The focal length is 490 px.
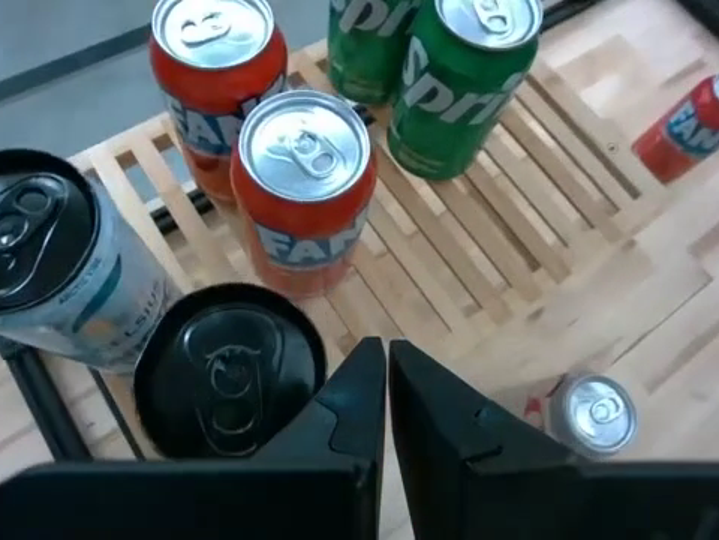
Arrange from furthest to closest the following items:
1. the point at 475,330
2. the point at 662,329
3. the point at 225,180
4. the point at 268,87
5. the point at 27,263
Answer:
the point at 662,329, the point at 475,330, the point at 225,180, the point at 268,87, the point at 27,263

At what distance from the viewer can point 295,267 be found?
0.801 feet

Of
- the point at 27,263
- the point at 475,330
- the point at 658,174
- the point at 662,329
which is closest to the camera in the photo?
the point at 27,263

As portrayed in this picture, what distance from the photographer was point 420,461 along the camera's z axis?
79 mm

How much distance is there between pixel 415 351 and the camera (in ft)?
0.32

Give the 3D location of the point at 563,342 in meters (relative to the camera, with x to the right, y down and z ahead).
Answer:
(0.206, 0.073, 0.495)

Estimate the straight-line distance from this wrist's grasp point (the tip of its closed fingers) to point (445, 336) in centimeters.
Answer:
20.5

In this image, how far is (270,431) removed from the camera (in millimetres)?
131

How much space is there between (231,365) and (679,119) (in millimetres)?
549

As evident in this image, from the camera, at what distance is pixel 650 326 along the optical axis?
513 mm

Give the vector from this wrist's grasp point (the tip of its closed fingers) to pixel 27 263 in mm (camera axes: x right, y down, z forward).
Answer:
(-104, -22, 29)

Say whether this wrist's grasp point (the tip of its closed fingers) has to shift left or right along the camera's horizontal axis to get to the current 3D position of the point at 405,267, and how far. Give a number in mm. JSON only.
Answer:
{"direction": "right", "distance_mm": 23}

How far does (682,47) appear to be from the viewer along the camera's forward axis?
2.138ft

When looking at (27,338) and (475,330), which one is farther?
(475,330)

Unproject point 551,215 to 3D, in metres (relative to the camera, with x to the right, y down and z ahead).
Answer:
(0.136, -0.039, 0.347)

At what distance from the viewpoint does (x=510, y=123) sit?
0.37 m

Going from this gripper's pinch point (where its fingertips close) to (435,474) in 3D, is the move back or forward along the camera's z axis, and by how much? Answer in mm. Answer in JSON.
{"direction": "back", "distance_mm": 39}

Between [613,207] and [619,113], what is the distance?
0.32 m

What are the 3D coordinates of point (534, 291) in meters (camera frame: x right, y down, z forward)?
(0.115, 0.014, 0.325)

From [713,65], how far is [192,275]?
2.354 ft

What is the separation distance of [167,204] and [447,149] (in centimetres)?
18.4

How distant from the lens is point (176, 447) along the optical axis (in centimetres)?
12.7

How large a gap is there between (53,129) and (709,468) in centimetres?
177.0

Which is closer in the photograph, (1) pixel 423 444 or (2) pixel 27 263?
(1) pixel 423 444

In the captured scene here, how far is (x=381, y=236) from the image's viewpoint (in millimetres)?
326

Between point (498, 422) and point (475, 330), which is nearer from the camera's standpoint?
point (498, 422)

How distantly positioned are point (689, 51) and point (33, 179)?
780 millimetres
